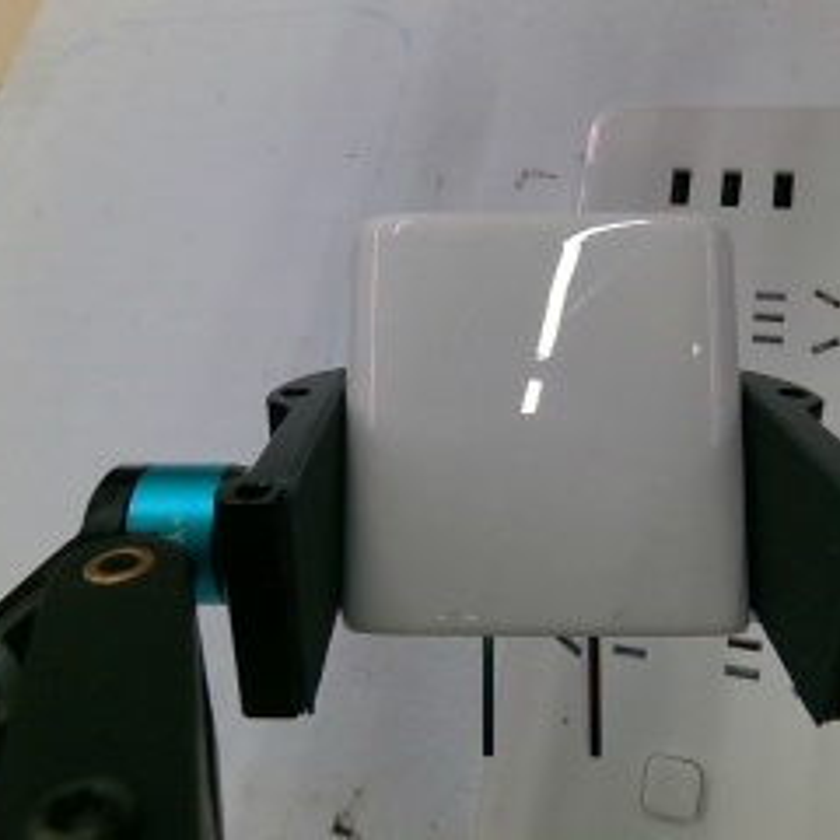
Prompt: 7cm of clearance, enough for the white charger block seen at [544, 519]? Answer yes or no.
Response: Yes.

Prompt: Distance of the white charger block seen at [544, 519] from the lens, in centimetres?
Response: 7.8cm.

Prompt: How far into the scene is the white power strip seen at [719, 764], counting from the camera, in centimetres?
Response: 16.6cm.

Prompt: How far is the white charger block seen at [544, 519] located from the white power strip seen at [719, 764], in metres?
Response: 0.119m.

